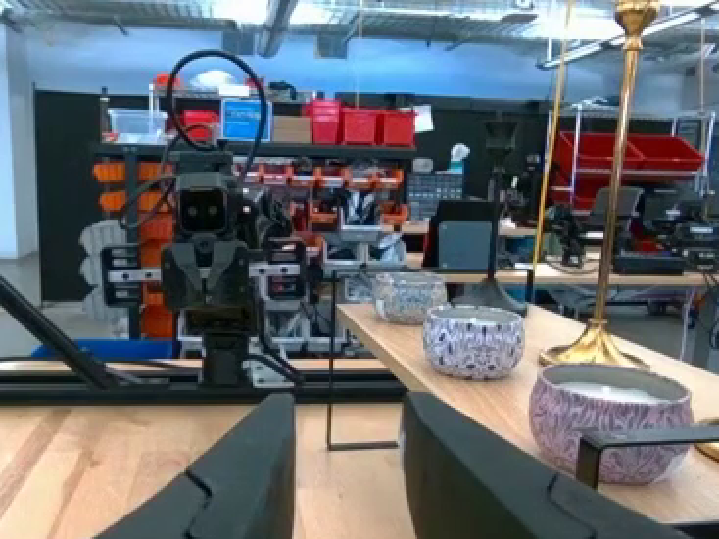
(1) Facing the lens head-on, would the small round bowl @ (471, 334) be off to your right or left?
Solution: left
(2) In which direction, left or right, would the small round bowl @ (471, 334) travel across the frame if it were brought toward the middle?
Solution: left
